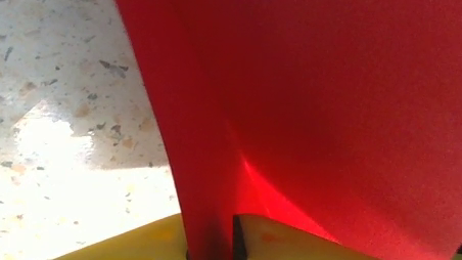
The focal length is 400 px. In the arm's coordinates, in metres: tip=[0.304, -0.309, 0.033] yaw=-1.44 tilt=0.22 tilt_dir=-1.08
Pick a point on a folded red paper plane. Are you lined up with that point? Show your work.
Folded red paper plane: pixel (325, 45)
Where the gripper would land: (217, 231)
Offset right in the image ≈ 0.029 m
Offset up in the image ≈ 0.041 m
Image right, in the arm's axes = (cos(yaw), sin(yaw)) = (cos(-1.44), sin(-1.44)) = (0.130, -0.991)
Image up, in the arm's axes = (-sin(yaw), cos(yaw)) = (0.991, 0.130)
Move = offset right * image right + offset up * image up = 0.029 * (0.130, -0.991) + 0.041 * (0.991, 0.130) = (0.044, -0.023) m
Target = tip + move = (0.304, -0.309) + (0.044, -0.023) = (0.348, -0.332) m
Distance to move = sqrt(0.044^2 + (-0.023)^2) = 0.050 m
Lined up (within 0.02 m)? 0.050 >= 0.02, so no
